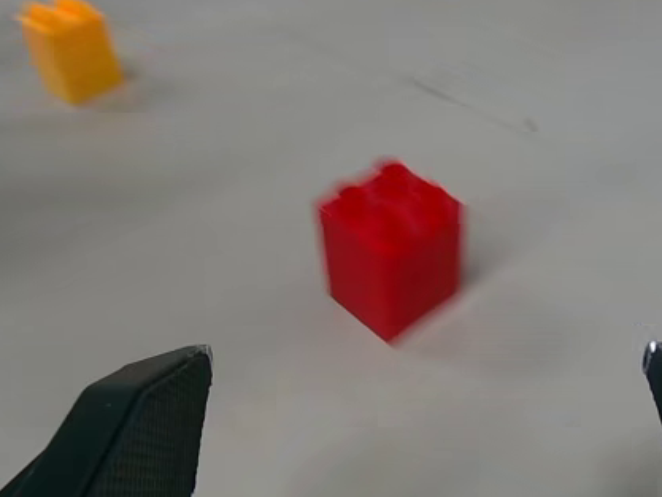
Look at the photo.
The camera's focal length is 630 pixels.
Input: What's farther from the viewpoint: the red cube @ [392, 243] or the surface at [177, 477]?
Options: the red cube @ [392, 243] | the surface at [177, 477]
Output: the red cube @ [392, 243]
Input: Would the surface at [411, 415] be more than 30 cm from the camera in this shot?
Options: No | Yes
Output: No
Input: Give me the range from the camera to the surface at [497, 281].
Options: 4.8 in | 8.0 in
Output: 8.0 in
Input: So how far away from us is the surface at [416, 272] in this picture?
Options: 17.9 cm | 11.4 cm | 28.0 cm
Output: 17.9 cm
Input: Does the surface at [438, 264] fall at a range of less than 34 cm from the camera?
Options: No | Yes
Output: Yes
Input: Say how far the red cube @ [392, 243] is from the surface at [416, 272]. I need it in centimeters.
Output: 1.4 cm
